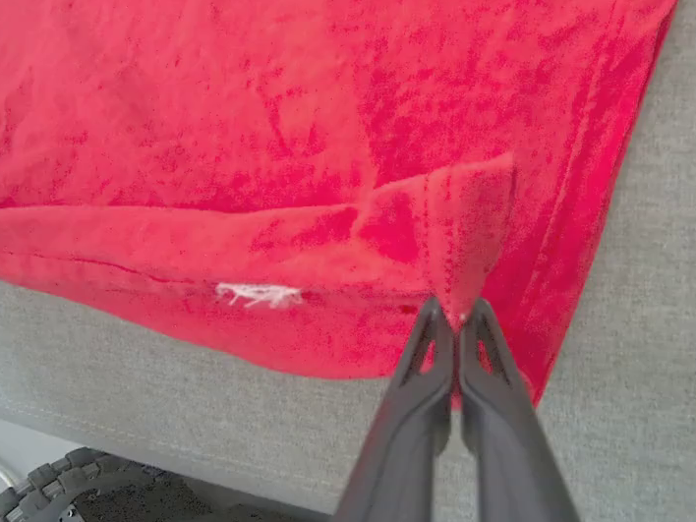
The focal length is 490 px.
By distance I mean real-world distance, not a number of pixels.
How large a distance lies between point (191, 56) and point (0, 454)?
2.897ft

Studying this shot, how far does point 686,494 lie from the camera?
131 mm

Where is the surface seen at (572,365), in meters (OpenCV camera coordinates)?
(0.071, 0.034, 0.146)

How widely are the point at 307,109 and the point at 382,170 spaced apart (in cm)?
4.0

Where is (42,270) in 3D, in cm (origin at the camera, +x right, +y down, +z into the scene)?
(-12.0, 0.4, 22.2)

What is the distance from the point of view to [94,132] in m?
0.233

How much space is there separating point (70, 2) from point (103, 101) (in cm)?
6.7

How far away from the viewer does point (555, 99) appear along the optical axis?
0.147 metres

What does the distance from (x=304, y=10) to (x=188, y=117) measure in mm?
63

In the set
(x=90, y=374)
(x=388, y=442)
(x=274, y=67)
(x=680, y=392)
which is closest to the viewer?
(x=388, y=442)

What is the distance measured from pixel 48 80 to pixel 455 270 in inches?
9.43

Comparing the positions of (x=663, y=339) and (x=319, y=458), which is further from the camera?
(x=319, y=458)

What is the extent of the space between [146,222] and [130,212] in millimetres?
13

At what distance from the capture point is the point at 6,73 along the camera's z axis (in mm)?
272

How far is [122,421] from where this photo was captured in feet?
0.841

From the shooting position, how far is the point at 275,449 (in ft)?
0.698

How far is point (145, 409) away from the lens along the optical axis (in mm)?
247

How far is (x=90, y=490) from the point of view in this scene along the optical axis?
55.4 centimetres

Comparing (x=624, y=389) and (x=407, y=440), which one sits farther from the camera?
(x=624, y=389)

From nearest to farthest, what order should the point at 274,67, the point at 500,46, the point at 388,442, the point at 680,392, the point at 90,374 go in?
the point at 388,442 → the point at 680,392 → the point at 500,46 → the point at 274,67 → the point at 90,374

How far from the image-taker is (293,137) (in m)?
0.191

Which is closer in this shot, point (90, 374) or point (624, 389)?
point (624, 389)

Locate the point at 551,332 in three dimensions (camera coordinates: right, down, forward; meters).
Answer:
(0.065, 0.024, 0.148)
